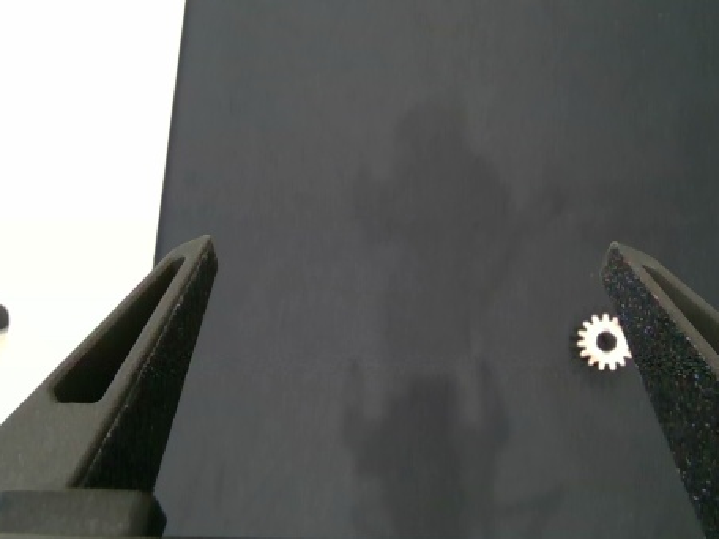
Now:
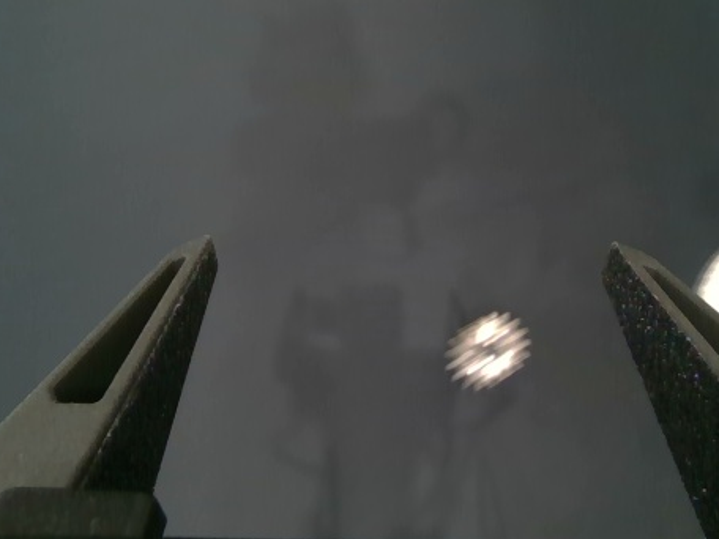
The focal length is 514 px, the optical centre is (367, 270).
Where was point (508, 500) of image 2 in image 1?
[606, 484]
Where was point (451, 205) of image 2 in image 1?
[599, 224]
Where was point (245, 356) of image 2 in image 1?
[406, 308]
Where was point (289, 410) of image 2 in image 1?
[432, 358]
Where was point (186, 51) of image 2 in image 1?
[414, 77]
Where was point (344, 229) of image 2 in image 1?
[506, 226]
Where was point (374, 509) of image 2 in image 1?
[485, 459]
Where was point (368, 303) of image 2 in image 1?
[514, 287]
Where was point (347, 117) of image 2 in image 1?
[526, 142]
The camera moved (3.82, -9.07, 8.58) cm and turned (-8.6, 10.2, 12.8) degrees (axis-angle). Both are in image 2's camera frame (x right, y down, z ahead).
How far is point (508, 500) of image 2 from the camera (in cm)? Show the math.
Same point in image 1: (606, 484)
Lens distortion: small
Without the rotation = (606, 484) rotated by (8.6, -10.2, -12.8) degrees = (524, 346)
Shift in y = 346 - 500 = -154 px
Pixels from centre = 346 - 270 = 76 px
Depth = (focal length * move down - pixels from centre * move ahead) / shift = (514 * (-9.07) - 76 * 8.58) / (-154) = (-4661.98 - 652.08) / (-154) = -5314.06 / (-154) = 34.5 cm
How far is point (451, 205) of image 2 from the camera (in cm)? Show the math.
Same point in image 1: (599, 224)
Lens distortion: small
Without the rotation = (599, 224) rotated by (8.6, -10.2, -12.8) degrees = (478, 111)
Shift in y = 111 - 205 = -94 px
Pixels from centre = 111 - 270 = -159 px
Depth = (focal length * move down - pixels from centre * move ahead) / shift = (514 * (-9.07) - (-159) * 8.58) / (-94) = (-4661.98 - (-1364.22)) / (-94) = -3297.76 / (-94) = 35.1 cm
